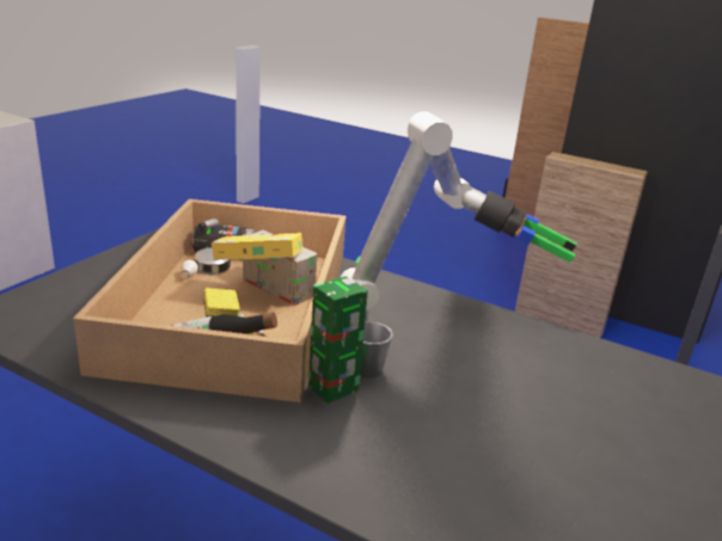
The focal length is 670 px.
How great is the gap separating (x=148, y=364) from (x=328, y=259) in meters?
0.439

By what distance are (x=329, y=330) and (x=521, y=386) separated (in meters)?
0.411

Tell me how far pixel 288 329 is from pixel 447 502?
0.534 metres

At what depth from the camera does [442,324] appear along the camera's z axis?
1.465 meters

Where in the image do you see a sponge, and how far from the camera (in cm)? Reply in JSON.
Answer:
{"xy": [220, 302], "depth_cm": 127.0}

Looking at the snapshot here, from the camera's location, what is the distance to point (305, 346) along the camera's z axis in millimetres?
1165

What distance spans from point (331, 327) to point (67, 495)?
141.4 cm

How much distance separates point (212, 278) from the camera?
156.6cm

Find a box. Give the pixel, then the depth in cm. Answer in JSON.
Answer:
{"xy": [283, 275], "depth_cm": 147.3}

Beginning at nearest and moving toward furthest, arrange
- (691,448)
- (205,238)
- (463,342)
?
(691,448), (463,342), (205,238)

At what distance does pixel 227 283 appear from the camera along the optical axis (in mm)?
1551

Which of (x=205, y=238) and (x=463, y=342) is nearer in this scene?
(x=463, y=342)

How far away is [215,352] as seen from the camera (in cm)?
115.5

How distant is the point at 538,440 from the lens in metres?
1.140

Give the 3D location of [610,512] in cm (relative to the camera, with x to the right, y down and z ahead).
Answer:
(37.4, 36.5, 100.3)

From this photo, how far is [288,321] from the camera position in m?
1.419

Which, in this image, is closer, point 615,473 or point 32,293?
point 615,473

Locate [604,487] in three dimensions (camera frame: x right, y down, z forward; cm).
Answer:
(38.2, 34.2, 104.9)

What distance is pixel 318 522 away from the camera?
96.2 cm

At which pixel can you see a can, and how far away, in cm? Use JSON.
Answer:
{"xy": [210, 265], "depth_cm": 156.8}
